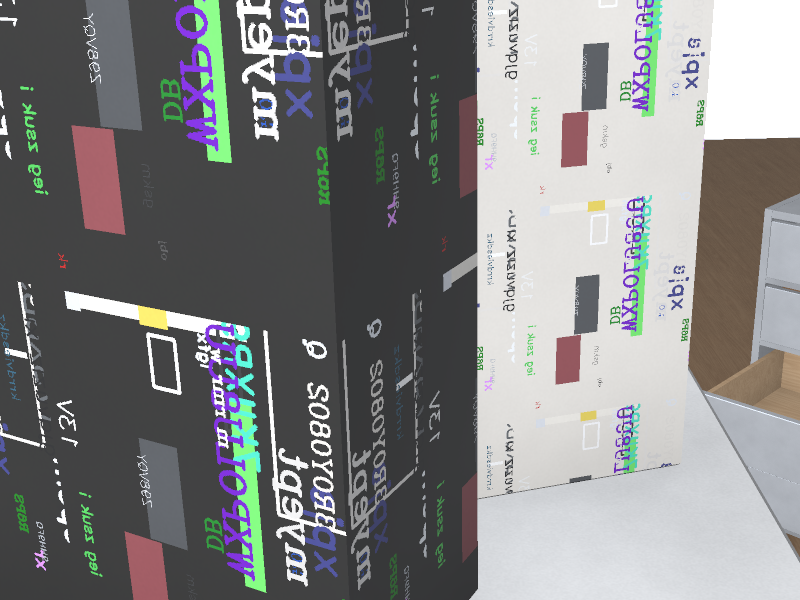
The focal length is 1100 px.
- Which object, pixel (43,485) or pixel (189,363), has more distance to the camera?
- pixel (43,485)
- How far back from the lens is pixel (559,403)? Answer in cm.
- 30 centimetres
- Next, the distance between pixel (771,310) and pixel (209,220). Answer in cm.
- 175 centimetres
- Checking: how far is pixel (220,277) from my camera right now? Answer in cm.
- 20 centimetres
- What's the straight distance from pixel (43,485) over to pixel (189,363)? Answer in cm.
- 6 centimetres
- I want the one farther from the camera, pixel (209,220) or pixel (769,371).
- pixel (769,371)
